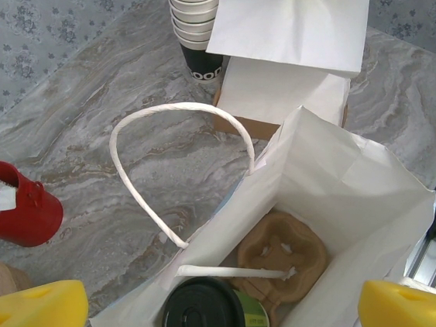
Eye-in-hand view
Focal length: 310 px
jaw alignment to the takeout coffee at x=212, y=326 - 1 centimeter left, then 16 centimeters down
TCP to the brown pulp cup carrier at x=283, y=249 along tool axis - 29 centimeters
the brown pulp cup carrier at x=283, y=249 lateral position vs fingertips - 9 centimeters right
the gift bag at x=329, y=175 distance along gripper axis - 18 centimeters
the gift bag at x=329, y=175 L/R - Right
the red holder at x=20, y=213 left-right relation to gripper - Left
